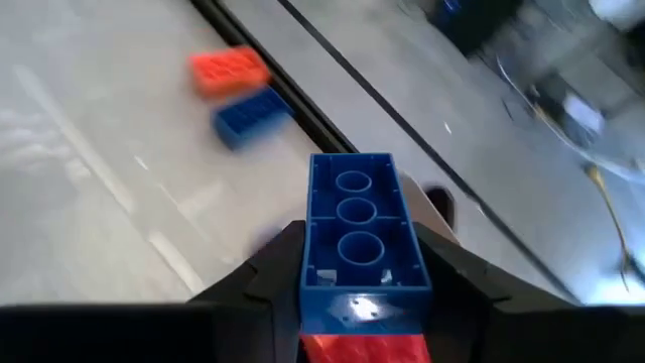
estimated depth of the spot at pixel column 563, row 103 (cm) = 254
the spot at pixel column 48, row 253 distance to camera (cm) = 20
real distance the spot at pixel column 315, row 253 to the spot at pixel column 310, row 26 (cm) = 207
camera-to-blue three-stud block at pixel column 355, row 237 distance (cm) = 9
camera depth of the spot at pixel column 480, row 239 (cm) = 158
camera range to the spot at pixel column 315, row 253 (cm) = 10
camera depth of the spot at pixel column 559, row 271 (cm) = 168
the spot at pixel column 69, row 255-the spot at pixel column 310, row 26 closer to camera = spot at pixel column 69, row 255
